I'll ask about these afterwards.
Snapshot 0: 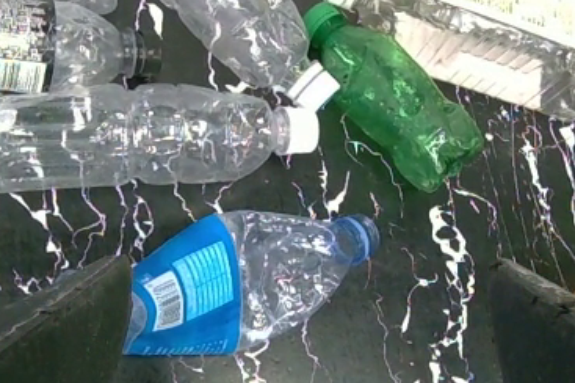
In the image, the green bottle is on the right.
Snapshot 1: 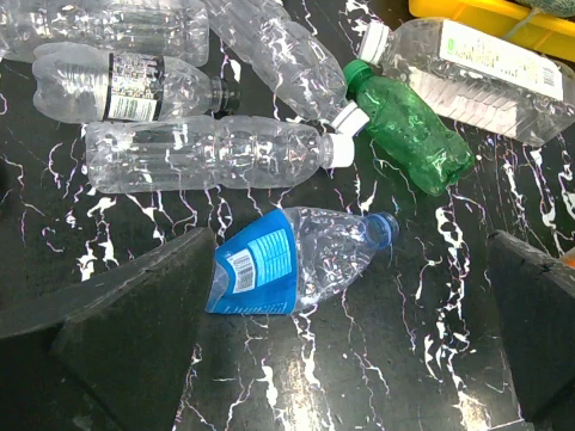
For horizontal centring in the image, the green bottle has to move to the left.
